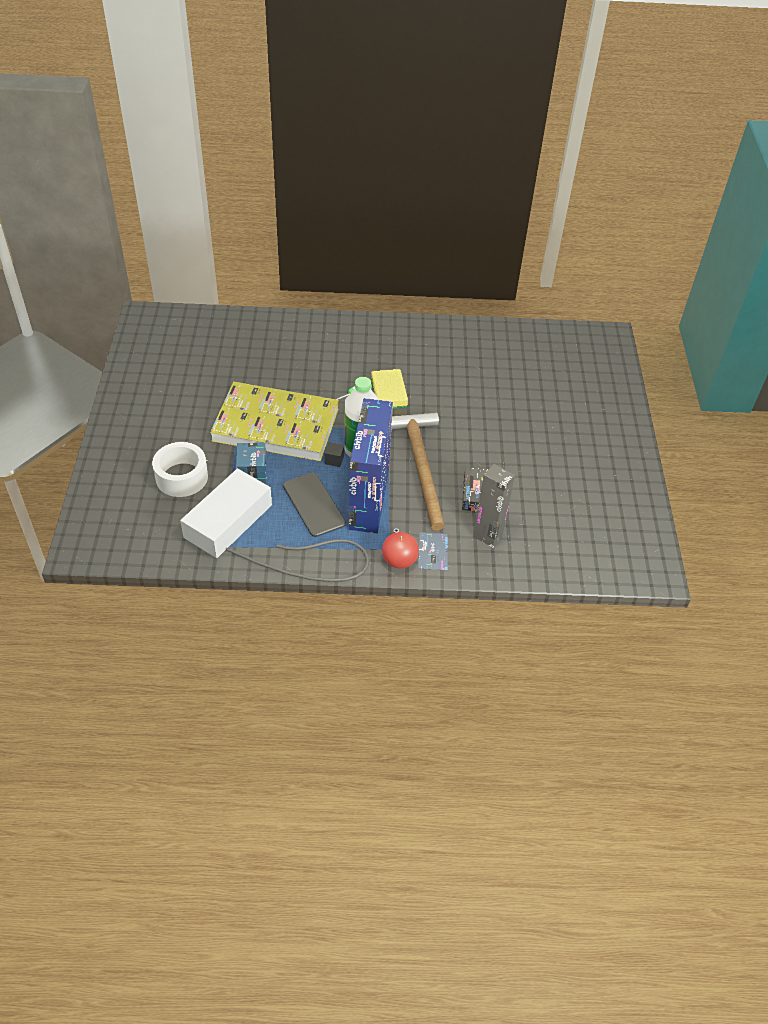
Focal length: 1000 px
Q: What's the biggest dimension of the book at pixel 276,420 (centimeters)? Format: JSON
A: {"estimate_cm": 23}
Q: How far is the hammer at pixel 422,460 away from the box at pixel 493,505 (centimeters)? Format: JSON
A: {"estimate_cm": 24}
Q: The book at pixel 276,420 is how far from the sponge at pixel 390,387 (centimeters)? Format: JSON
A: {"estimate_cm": 26}
